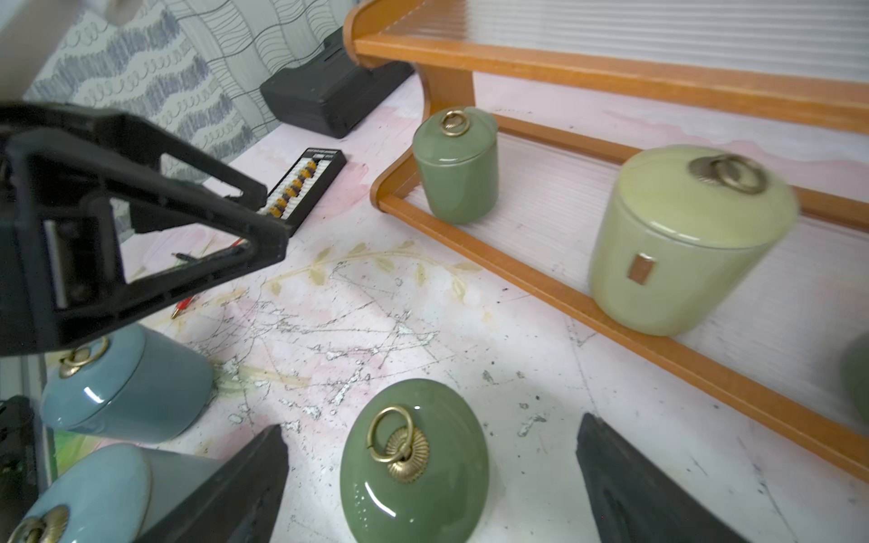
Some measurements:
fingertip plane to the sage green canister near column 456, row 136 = 19.9 centimetres
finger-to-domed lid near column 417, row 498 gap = 6.0 centimetres
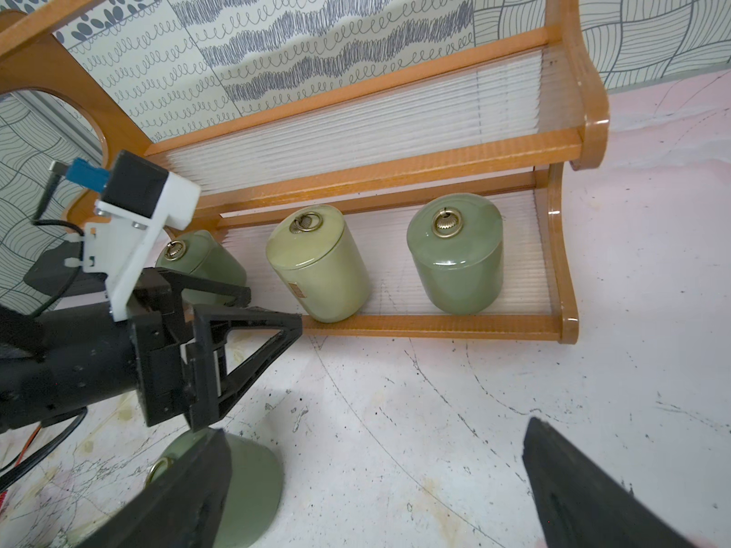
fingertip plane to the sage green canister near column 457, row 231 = 15.4 centimetres
